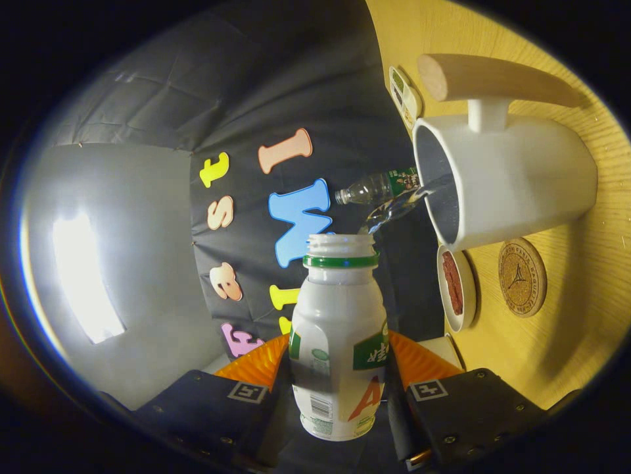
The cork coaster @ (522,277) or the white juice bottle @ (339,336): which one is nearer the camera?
The white juice bottle

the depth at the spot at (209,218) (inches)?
45.4 inches

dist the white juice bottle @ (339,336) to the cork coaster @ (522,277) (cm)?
15.7 centimetres

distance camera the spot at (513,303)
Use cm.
12.6 centimetres

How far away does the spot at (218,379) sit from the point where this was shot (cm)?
6.5 centimetres

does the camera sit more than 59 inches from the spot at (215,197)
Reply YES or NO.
NO

